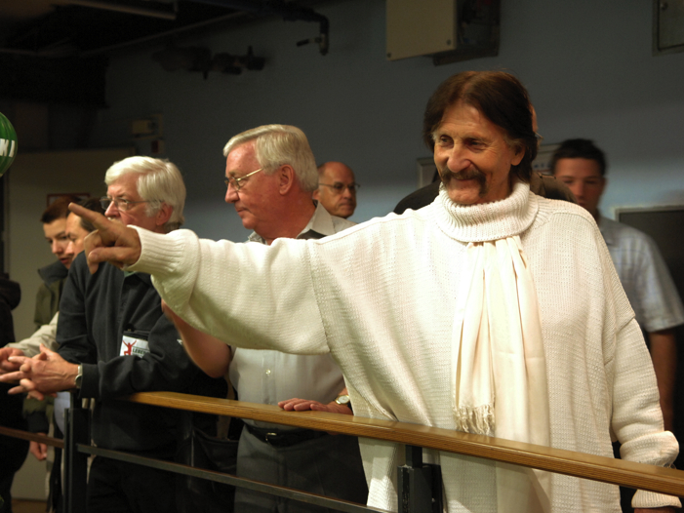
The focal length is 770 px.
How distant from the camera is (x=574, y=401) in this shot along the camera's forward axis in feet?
5.06

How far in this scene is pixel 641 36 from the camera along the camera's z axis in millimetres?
3694

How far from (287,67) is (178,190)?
3122mm

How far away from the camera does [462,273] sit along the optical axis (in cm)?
157

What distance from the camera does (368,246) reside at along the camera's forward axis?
161 centimetres

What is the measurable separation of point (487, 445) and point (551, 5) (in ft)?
10.6

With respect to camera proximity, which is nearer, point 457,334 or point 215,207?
point 457,334

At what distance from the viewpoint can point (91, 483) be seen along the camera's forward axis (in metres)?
2.31

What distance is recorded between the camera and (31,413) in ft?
11.5

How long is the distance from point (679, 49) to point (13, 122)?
5.17 m

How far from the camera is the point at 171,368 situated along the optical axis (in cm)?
217

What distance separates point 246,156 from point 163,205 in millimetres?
425

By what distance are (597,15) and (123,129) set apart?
4181mm

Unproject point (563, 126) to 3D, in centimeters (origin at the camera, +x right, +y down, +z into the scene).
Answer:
(114, -67, 399)

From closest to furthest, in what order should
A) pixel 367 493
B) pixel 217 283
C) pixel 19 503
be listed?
pixel 217 283, pixel 367 493, pixel 19 503

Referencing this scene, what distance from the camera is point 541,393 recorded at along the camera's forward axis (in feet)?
4.89

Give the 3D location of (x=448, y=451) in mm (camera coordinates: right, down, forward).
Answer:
(200, 366, 1455)

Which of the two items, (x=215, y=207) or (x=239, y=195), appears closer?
(x=239, y=195)

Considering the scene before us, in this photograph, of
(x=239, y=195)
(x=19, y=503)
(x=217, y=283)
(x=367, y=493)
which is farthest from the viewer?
(x=19, y=503)

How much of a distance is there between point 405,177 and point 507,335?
10.8 feet

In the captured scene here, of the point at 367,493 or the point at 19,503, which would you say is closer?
the point at 367,493

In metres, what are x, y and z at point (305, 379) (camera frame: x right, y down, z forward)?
(-0.10, 0.33, 2.07)

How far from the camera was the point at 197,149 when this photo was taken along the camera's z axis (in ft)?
19.9
